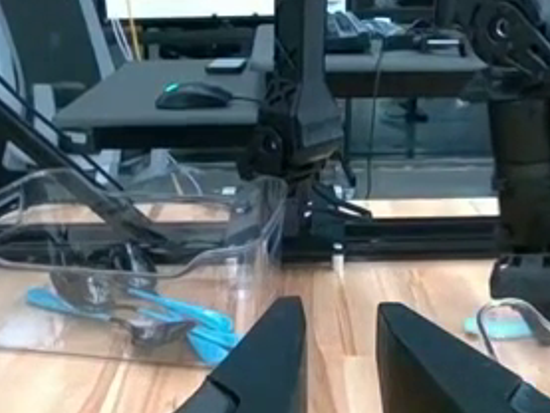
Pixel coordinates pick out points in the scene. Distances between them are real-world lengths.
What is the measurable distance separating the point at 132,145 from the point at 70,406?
2.122 ft

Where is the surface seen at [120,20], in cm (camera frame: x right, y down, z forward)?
(-72.2, -86.8, 302.4)

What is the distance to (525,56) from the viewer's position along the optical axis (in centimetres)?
42.8

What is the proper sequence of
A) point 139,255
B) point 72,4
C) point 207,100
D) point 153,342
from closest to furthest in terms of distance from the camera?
point 153,342, point 139,255, point 207,100, point 72,4

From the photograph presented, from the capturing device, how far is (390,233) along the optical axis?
2.306 ft

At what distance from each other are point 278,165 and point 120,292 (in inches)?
8.30

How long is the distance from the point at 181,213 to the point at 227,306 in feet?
0.662

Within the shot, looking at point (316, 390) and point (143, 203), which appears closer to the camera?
point (316, 390)

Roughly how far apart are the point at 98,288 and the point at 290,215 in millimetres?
238

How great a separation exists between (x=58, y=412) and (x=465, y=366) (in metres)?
0.434

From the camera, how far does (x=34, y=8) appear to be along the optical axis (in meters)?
2.063

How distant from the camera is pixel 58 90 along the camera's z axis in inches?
89.93

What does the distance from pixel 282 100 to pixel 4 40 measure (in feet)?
6.446

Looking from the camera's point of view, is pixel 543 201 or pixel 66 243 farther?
pixel 66 243

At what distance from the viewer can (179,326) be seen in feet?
1.653

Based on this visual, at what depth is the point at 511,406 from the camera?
68mm

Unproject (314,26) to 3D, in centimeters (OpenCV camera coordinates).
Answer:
(3.7, -16.4, 58.6)

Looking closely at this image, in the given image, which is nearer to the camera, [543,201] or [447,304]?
[543,201]

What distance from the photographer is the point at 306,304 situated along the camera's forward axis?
584 millimetres

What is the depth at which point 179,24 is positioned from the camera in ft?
9.967

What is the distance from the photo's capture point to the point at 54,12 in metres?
2.034

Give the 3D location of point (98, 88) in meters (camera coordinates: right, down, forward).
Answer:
(-0.342, -0.229, 1.256)

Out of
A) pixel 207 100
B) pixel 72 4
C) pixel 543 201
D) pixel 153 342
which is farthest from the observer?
pixel 72 4
